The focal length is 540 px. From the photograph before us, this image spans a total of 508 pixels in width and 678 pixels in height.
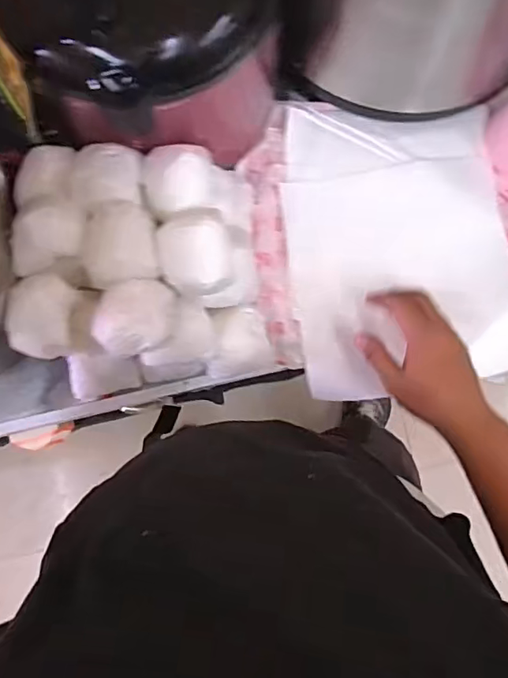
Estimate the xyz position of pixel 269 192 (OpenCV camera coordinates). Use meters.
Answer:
(0.017, -0.174, 0.648)

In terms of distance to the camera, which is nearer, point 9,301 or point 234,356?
point 9,301

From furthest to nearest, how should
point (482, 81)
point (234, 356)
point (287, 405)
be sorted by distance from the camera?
point (287, 405)
point (482, 81)
point (234, 356)

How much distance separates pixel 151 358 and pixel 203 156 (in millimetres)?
206

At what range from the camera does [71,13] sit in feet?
1.581

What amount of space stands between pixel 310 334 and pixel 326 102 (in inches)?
11.68

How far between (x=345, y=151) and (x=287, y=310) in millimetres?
218

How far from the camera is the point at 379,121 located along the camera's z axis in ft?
2.234

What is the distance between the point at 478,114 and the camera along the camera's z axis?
0.676 m

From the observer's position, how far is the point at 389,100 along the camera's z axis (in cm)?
67.4

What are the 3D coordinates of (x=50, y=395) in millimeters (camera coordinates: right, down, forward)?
(-231, 63, 607)

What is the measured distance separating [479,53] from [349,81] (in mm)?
144

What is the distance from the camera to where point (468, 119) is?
0.674 m

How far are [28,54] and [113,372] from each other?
0.309 metres

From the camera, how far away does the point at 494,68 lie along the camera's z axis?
618 mm

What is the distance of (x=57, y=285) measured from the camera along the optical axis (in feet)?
1.682

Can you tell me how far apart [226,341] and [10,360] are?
25.3 cm

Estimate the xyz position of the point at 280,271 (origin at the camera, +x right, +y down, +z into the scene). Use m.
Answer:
(0.029, -0.079, 0.630)

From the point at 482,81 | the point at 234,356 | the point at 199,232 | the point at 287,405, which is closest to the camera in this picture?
the point at 199,232

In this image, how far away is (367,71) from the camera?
65.0 cm

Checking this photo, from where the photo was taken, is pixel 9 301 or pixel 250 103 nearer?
pixel 9 301

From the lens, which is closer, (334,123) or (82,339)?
(82,339)

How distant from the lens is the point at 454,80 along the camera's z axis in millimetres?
641
